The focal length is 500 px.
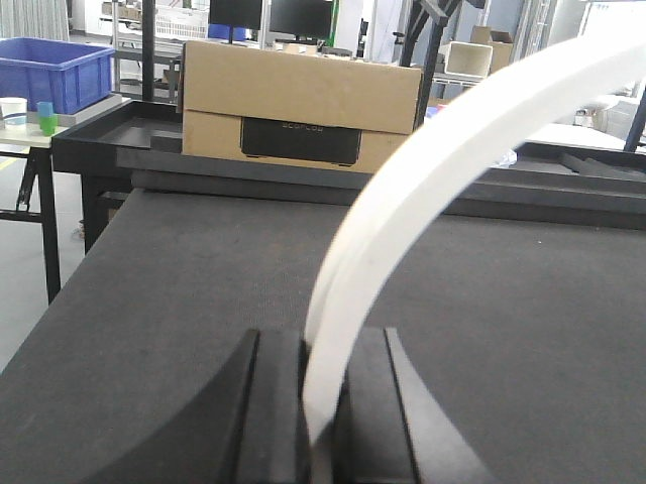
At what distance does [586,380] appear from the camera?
58.0cm

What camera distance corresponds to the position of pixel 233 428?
2.97 inches

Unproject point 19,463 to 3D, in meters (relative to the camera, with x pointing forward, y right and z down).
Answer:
(0.404, -0.235, 0.198)

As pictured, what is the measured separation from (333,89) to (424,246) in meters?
0.341

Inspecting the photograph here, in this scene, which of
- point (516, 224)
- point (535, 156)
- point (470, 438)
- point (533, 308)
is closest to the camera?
point (470, 438)

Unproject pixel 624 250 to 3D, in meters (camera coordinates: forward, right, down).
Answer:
(0.970, 0.606, 0.061)

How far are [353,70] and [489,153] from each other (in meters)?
0.900

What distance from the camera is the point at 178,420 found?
7.9cm

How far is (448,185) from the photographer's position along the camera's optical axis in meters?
0.082

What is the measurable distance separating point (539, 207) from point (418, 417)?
107.9 cm

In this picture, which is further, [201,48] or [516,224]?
[516,224]

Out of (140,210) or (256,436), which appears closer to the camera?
(256,436)

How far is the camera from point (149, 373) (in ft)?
1.680

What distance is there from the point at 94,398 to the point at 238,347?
446mm

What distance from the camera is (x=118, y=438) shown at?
437mm

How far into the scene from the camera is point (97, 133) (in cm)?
143.4

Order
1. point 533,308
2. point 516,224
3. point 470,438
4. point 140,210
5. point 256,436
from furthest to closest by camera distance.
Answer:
point 516,224 > point 140,210 > point 533,308 > point 470,438 > point 256,436

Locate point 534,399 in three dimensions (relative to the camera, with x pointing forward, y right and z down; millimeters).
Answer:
(540, 241, 195)

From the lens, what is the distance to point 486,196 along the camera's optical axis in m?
1.025

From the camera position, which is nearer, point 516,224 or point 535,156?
point 516,224

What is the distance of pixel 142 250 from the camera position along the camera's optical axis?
748 millimetres

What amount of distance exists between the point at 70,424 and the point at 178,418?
1.444 ft

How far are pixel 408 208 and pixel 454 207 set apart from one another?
984mm
